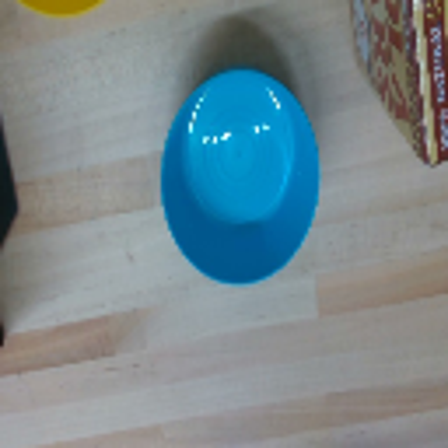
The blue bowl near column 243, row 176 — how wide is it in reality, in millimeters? 120 millimeters
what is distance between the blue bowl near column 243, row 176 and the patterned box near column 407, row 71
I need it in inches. 6.2 inches
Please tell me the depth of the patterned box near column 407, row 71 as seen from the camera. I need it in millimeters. 230 millimeters
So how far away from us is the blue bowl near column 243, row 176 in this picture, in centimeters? 36.3 centimeters
